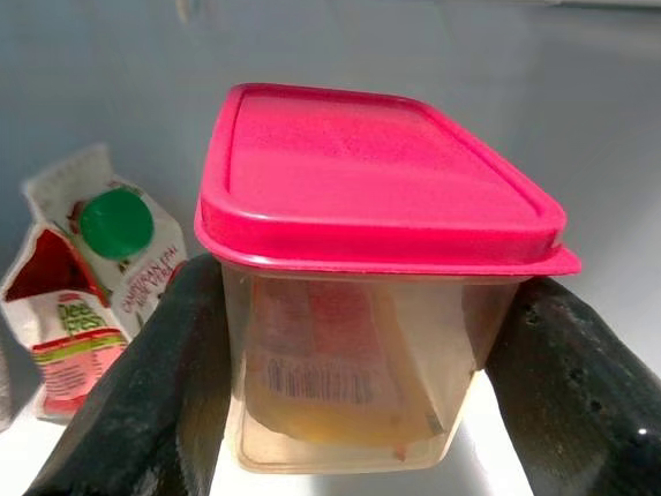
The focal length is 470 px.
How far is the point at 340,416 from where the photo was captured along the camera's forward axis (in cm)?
9.8

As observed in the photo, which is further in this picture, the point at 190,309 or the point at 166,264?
the point at 166,264

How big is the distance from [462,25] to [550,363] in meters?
0.220

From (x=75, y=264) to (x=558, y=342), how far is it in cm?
17.6

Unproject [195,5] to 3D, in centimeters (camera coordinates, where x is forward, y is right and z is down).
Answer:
(21.8, -6.5, -11.7)

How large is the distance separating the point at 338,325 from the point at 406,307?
0.040ft

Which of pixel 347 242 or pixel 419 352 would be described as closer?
pixel 347 242

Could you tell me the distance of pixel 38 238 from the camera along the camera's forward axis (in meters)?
0.170

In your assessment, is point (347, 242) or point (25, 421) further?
point (25, 421)

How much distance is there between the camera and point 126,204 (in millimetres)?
205

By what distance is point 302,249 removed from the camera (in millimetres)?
66

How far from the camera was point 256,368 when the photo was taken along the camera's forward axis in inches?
3.38

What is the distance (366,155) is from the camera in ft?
0.322

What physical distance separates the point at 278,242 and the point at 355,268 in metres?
0.012

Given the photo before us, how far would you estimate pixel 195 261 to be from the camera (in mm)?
89

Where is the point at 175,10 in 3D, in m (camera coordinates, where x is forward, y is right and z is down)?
(0.217, -0.074, -0.113)

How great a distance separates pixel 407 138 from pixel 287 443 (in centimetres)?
7.5

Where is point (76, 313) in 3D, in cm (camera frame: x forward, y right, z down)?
(18.6, -10.4, 2.7)

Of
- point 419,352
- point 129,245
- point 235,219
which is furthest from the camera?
point 129,245

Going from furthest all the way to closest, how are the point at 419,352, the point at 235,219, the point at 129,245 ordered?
1. the point at 129,245
2. the point at 419,352
3. the point at 235,219

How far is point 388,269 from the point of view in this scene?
69 mm

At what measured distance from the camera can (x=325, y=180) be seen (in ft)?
0.263
